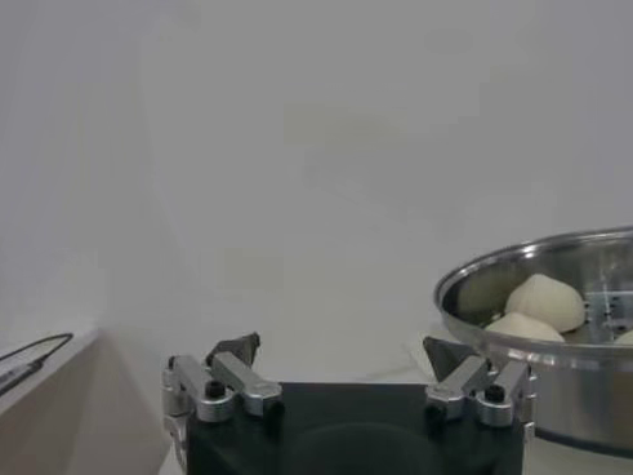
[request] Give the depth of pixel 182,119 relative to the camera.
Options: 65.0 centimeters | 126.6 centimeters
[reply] 65.0 centimeters
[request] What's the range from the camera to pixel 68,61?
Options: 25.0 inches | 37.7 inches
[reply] 25.0 inches
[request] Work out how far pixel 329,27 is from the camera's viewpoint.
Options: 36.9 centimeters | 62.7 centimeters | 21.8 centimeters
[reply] 62.7 centimeters
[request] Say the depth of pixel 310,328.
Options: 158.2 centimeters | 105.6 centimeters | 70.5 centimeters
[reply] 70.5 centimeters
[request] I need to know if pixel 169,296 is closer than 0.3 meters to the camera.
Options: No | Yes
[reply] No
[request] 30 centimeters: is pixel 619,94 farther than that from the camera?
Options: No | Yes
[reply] Yes
